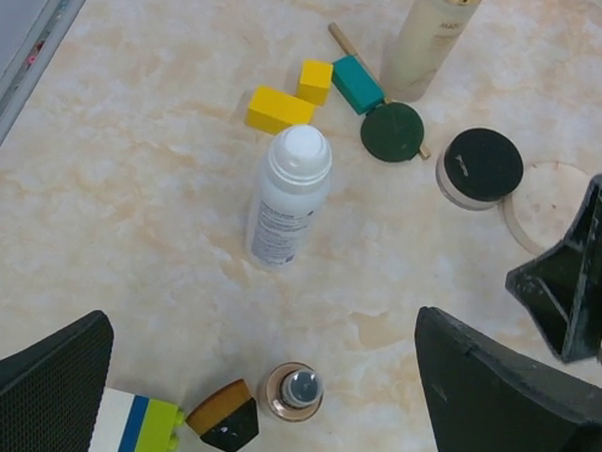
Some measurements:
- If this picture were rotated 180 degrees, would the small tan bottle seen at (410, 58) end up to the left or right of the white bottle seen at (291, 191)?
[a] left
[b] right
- a
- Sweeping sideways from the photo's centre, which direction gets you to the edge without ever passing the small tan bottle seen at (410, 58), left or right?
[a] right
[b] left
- b
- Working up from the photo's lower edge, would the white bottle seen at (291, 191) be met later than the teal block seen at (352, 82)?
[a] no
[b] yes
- a
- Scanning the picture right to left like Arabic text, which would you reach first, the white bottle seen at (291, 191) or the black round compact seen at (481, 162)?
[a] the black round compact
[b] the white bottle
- a
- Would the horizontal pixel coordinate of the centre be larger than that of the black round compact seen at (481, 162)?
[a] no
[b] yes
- a
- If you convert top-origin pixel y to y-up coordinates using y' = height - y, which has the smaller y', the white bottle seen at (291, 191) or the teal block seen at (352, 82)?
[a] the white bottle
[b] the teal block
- a
